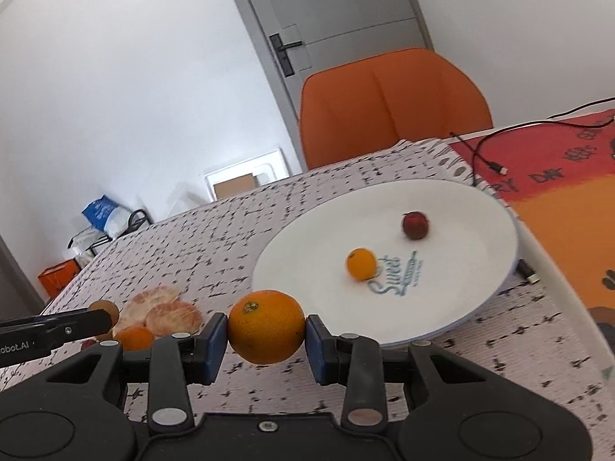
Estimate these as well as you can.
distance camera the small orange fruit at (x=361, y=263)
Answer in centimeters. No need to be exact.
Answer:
25 centimeters.
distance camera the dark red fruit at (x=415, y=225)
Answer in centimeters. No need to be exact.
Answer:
27 centimeters.
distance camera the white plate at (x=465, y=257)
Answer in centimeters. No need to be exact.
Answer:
22 centimeters.
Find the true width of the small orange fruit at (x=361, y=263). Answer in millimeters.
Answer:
24 millimeters.
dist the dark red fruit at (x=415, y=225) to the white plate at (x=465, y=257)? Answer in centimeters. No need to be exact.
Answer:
6 centimeters.
